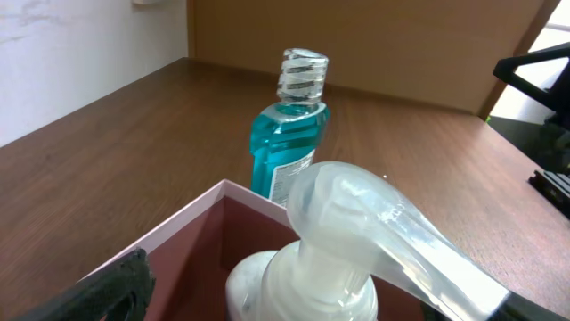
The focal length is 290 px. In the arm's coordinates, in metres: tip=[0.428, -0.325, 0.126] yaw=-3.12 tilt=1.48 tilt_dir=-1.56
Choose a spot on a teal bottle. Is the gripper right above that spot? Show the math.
Teal bottle: at (289, 125)
Spot straight below the gripper: (282, 263)
Gap right in the picture: about 0.005 m
Gap up in the picture: about 0.125 m
Picture right, in the arm's axes = (cos(yaw), sin(yaw)) = (cos(-3.12), sin(-3.12)) = (-1.000, -0.022)
Picture up, in the arm's axes = (-sin(yaw), cos(yaw)) = (0.022, -1.000)
Move = gap right * picture right + gap up * picture up = 0.005 * (-1.000, -0.022) + 0.125 * (0.022, -1.000) = (-0.002, -0.125) m
Target = tip + move = (0.428, -0.325) + (-0.002, -0.125) = (0.426, -0.450) m
Length of the move = sqrt((-0.002)^2 + (-0.125)^2) = 0.125 m
Lined up (within 0.02 m)? 0.125 >= 0.02, so no
